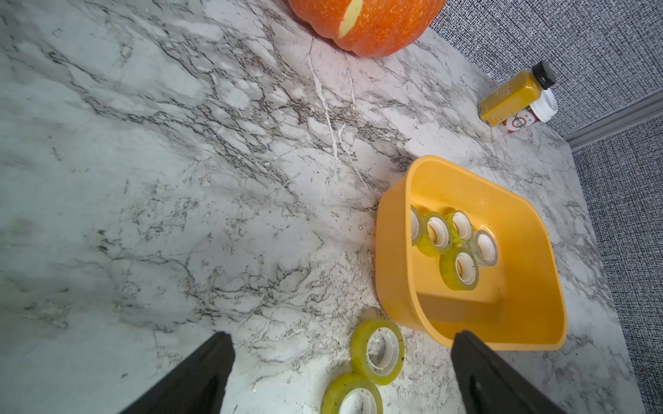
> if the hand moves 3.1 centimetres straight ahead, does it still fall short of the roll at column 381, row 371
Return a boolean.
true
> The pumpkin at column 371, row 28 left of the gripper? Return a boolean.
false
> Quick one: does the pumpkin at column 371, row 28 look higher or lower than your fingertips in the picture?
The pumpkin at column 371, row 28 is higher in the picture.
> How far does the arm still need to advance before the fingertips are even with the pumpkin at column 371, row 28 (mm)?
233 millimetres ahead.
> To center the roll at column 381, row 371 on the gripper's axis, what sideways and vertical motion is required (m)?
The gripper should go 0.036 metres right and 0.114 metres down.
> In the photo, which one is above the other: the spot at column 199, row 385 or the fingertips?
In the photo, the fingertips are above the spot at column 199, row 385.
